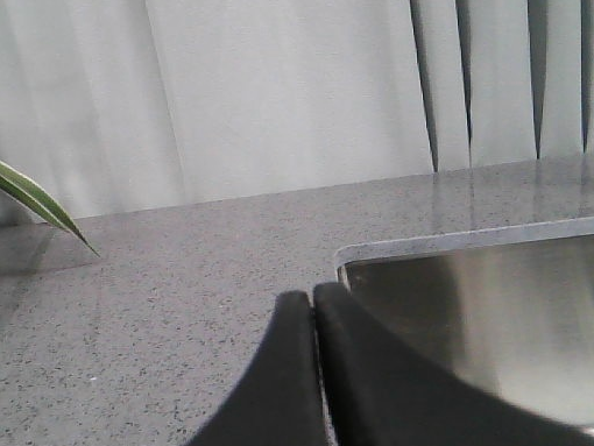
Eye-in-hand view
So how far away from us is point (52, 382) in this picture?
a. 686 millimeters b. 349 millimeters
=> b
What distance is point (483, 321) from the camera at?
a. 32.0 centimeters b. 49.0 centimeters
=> b
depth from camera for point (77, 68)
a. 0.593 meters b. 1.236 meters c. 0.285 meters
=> a
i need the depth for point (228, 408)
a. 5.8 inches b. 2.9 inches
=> b
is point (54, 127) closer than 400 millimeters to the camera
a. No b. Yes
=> a
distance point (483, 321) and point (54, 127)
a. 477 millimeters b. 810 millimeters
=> a
